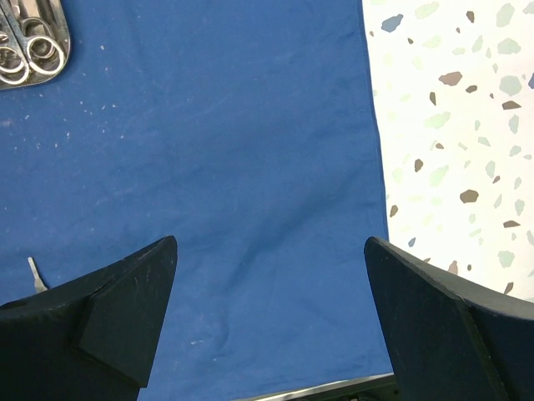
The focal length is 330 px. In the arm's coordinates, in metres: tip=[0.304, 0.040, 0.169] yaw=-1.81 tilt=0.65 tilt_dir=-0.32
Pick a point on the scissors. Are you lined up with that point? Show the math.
Scissors: pixel (25, 49)
Where the gripper would land if lowered vertically: (261, 187)
Offset right in the image ~ -0.179 m
Offset up in the image ~ 0.111 m
Image right, in the arm's axes = (cos(yaw), sin(yaw)) = (cos(-1.81), sin(-1.81)) = (-0.237, -0.972)
Image up, in the arm's axes = (-sin(yaw), cos(yaw)) = (0.972, -0.237)
Move = offset right * image right + offset up * image up = -0.179 * (-0.237, -0.972) + 0.111 * (0.972, -0.237) = (0.150, 0.148) m
New position = tip + move = (0.304, 0.040) + (0.150, 0.148) = (0.454, 0.188) m
Length of the move = sqrt(0.150**2 + 0.148**2) = 0.211 m
Lined up (within 0.02 m)? 0.211 >= 0.02, so no
